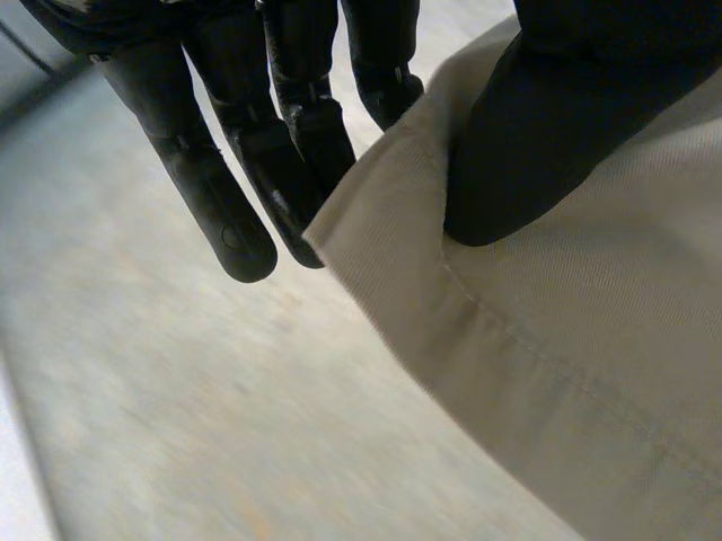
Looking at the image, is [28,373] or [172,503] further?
[28,373]

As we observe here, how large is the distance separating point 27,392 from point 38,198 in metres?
0.44

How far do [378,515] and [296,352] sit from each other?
8.87 inches

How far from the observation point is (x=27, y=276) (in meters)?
0.82

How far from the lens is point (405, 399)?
0.53 m

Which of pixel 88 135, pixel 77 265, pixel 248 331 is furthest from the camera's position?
pixel 88 135

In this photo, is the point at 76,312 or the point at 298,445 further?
the point at 76,312

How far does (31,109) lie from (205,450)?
102.9cm

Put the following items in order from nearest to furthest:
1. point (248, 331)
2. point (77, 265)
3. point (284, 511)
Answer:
point (284, 511), point (248, 331), point (77, 265)

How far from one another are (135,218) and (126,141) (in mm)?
224

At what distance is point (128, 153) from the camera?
90.6 centimetres

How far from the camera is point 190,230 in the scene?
0.76 m

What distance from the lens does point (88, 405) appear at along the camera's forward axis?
65.3cm

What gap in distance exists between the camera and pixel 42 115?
106.4 cm

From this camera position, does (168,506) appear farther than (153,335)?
No

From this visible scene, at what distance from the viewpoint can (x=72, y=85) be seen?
1091mm

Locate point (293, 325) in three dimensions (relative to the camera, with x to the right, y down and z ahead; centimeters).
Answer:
(-9.5, 7.1, 62.0)

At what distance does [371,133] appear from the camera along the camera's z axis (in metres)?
0.75

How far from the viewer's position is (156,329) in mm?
683

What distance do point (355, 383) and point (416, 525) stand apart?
0.562 feet

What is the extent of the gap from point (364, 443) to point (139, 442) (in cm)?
32.1

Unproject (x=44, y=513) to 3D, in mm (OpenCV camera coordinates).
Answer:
(-430, 324, 595)

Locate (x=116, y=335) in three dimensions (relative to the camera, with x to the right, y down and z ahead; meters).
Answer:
(-0.390, 0.097, 0.699)
